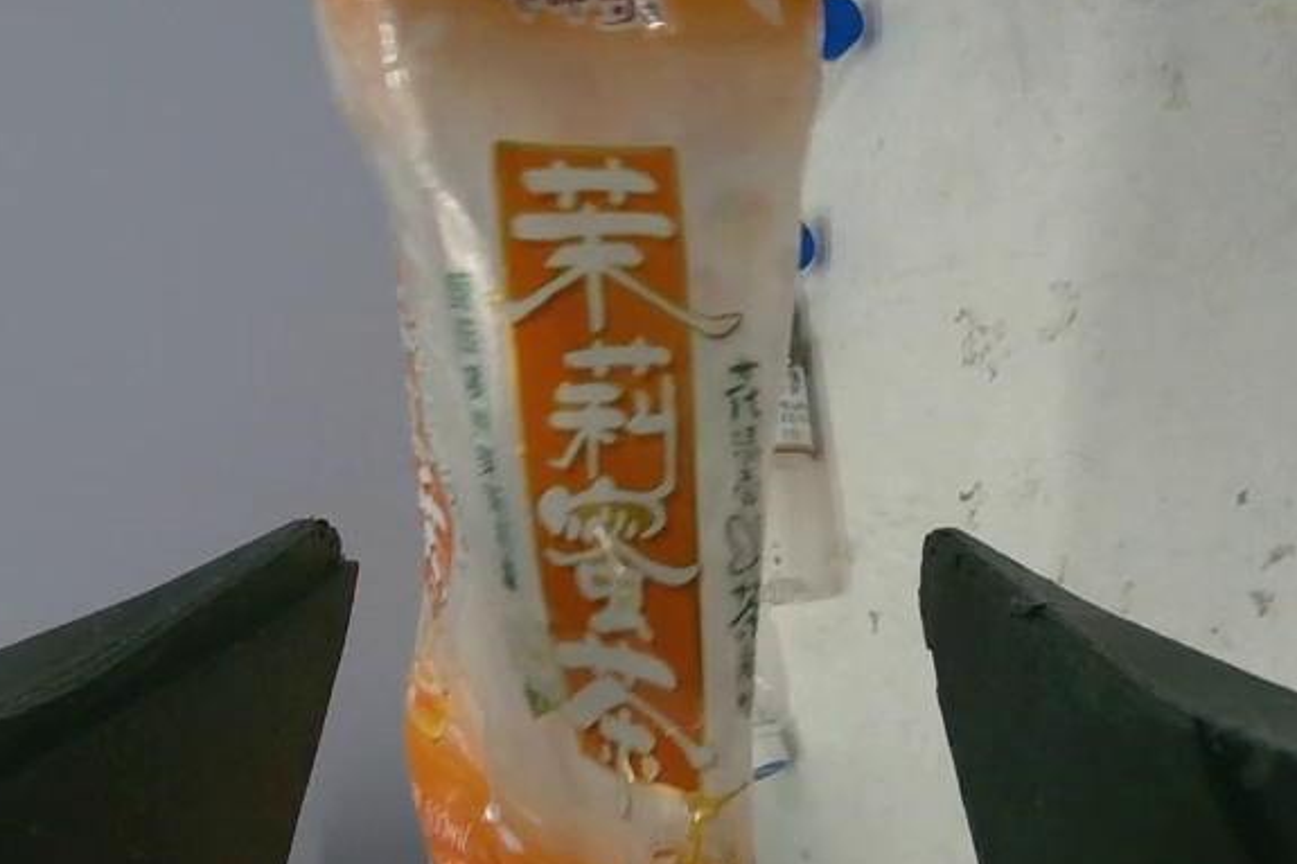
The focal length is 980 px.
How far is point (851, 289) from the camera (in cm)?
51.1
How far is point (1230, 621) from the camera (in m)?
0.314
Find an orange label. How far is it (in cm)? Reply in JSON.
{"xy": [605, 330], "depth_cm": 11.2}
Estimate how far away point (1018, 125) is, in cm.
40.1
